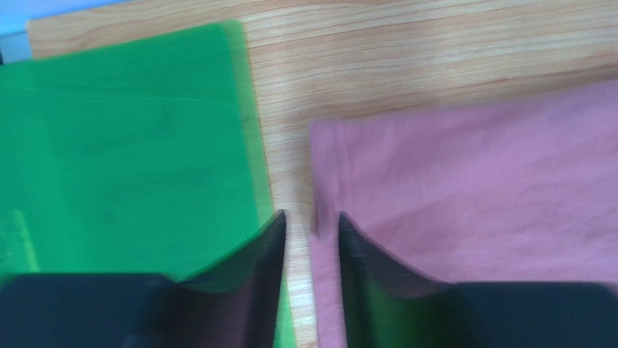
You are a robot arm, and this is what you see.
Which way should a virtual pan shift the view, right or left, so that the green board at (136, 191) drifts toward the centre?
Answer:
left
If the image were rotated by two quarter turns, would the cloth at (475, 186) sit on the left or right?
Answer:
left
Is the green board at (136, 191) closer to the image's left edge than to its right edge?
Answer:
yes
